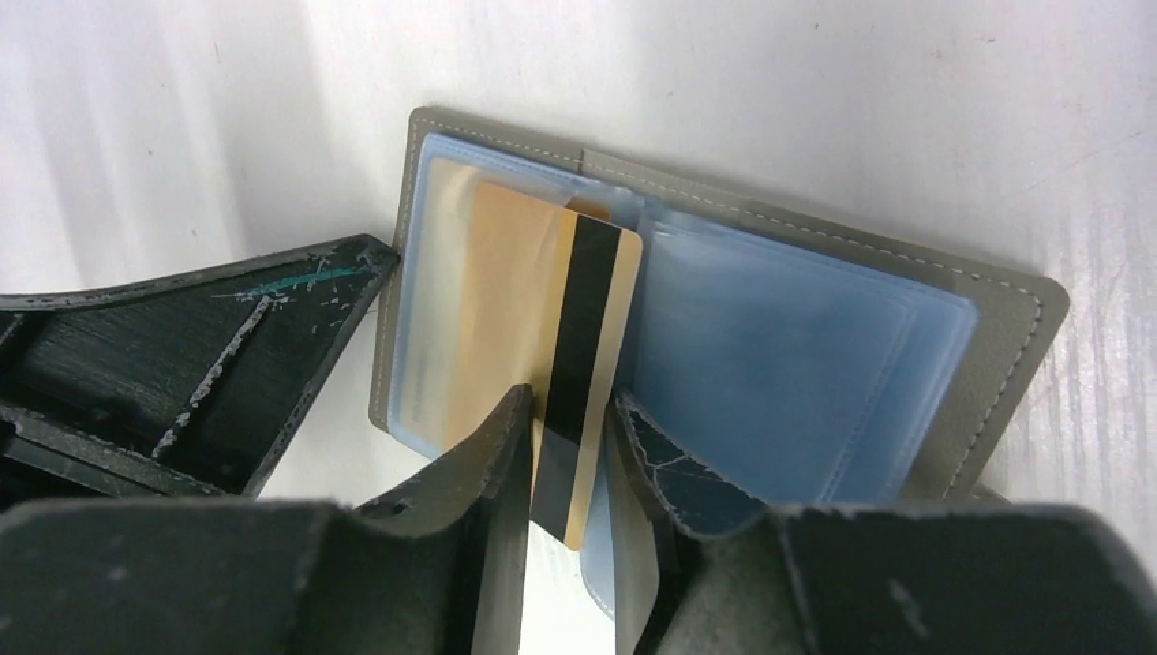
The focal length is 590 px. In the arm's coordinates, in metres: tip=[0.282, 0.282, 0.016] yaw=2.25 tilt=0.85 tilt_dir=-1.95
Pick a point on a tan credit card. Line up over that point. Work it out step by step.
Tan credit card: pixel (551, 259)
Where the gripper would land: (570, 395)
Error right in the picture ≈ -0.005 m
Error up in the picture ≈ 0.034 m
Picture right, in the arm's axes = (cos(yaw), sin(yaw)) = (cos(2.25), sin(2.25)) = (-0.628, 0.778)
Picture up, in the arm's axes = (-sin(yaw), cos(yaw)) = (-0.778, -0.628)
Move = error right * picture right + error up * picture up = -0.005 * (-0.628, 0.778) + 0.034 * (-0.778, -0.628) = (-0.023, -0.025) m
Goal = tip + move = (0.282, 0.282) + (-0.023, -0.025) = (0.259, 0.257) m
Distance to move = sqrt((-0.023)^2 + (-0.025)^2) = 0.034 m
Lined up before moving (within 0.02 m)? 0.034 >= 0.02, so no
